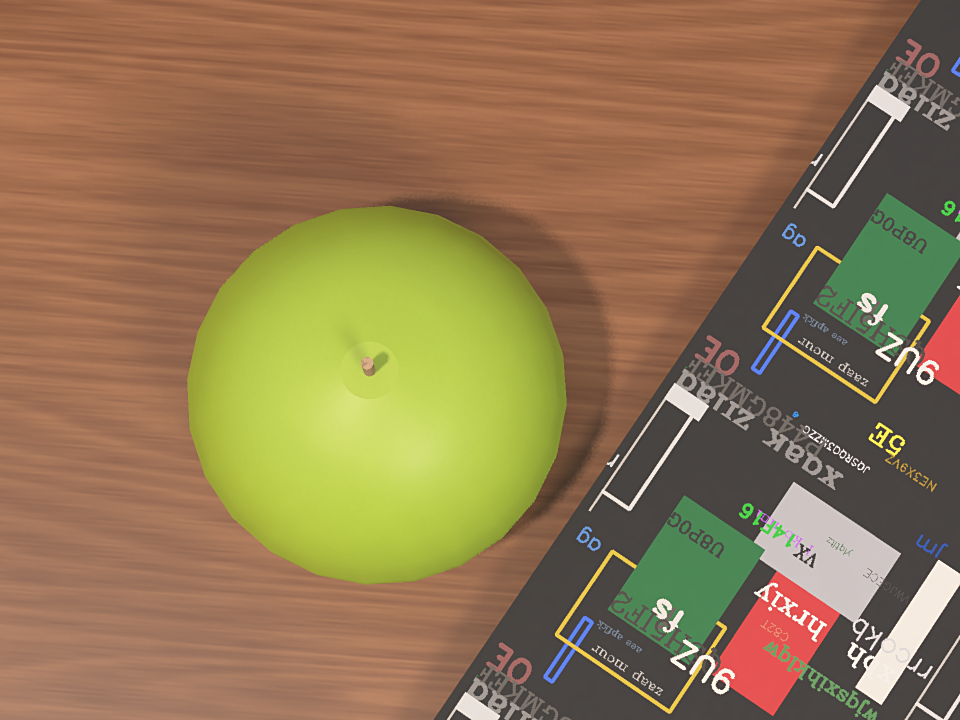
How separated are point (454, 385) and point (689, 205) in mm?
106

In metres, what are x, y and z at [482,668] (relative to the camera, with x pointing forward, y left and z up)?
(0.550, -0.001, -0.070)

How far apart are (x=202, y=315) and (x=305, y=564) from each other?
82 millimetres

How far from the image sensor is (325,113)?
0.580 meters

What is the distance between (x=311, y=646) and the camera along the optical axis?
562 mm

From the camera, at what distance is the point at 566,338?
57.2 cm

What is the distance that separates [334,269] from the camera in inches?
19.80

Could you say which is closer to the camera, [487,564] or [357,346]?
[357,346]

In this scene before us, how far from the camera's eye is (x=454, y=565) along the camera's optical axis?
1.717ft

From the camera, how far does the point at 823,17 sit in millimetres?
583

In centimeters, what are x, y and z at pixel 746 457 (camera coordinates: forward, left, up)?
(55.7, -6.1, -2.2)

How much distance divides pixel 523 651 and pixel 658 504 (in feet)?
0.149

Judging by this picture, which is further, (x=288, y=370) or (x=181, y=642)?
(x=181, y=642)

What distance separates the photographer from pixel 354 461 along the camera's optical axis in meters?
0.495

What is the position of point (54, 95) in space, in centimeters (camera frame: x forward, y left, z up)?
(58.1, 10.2, 6.3)

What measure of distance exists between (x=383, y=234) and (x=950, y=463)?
145mm

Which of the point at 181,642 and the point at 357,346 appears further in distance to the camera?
the point at 181,642

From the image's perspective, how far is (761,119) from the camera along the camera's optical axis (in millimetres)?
579

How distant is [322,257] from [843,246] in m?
0.131

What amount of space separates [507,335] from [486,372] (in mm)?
10

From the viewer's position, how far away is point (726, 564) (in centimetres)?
55.3
